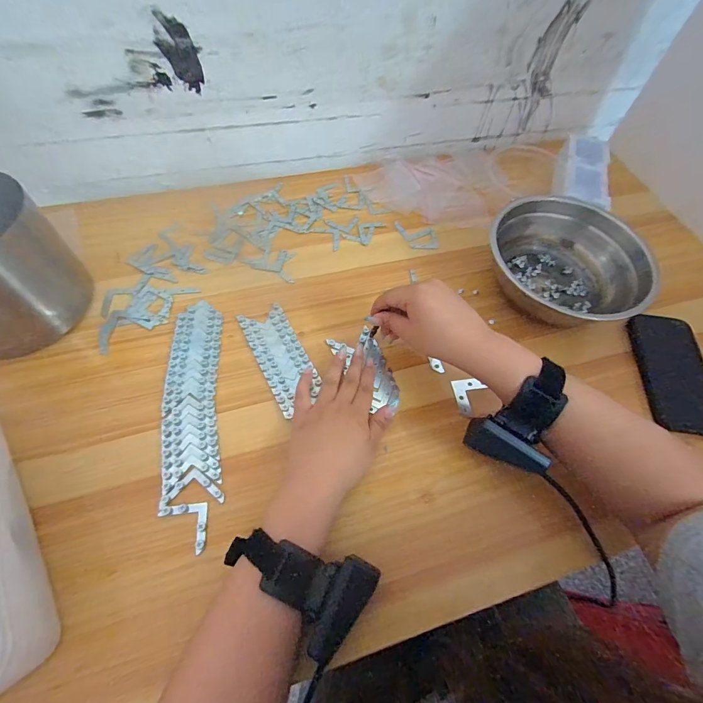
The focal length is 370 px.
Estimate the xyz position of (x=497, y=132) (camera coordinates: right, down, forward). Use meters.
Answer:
(0.251, -0.376, 0.640)

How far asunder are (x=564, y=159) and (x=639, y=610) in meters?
0.59

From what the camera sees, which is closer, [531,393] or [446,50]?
[531,393]

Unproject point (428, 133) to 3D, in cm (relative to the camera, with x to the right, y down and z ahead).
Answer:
(12.5, -35.3, 60.5)

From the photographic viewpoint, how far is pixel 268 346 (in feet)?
1.41

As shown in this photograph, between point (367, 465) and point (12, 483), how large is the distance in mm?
308

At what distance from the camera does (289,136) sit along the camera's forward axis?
546 millimetres

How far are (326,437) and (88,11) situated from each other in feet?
1.64

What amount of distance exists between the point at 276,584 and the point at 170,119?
54.7 centimetres

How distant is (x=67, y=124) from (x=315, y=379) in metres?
0.44

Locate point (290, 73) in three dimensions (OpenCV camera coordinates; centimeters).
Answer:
(-7.7, -35.3, 47.4)

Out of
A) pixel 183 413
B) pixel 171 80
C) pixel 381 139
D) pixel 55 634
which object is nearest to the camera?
pixel 55 634

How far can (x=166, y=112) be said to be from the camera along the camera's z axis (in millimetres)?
476

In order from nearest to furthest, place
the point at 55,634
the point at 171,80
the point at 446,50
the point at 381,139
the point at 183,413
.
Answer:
1. the point at 55,634
2. the point at 183,413
3. the point at 171,80
4. the point at 446,50
5. the point at 381,139

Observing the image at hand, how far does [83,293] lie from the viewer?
1.410ft

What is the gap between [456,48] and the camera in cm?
50.8

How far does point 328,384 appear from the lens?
1.282ft

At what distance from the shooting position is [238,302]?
1.492 feet

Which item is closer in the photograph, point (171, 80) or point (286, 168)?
point (171, 80)

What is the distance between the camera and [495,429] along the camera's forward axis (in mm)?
341

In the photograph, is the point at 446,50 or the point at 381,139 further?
the point at 381,139

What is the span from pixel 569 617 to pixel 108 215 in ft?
2.17

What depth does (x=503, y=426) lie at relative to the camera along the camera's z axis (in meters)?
0.34
